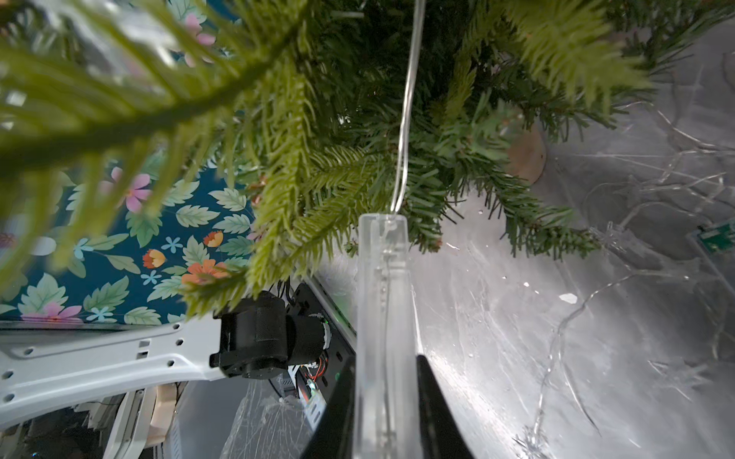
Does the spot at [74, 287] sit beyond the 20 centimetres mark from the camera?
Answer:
yes
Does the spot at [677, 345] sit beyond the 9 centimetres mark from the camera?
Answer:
yes
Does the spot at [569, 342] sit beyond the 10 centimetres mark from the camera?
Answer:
yes
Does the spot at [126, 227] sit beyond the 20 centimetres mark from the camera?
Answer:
yes
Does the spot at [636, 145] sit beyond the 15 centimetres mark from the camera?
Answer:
yes
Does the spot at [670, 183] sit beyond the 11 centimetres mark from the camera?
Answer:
yes
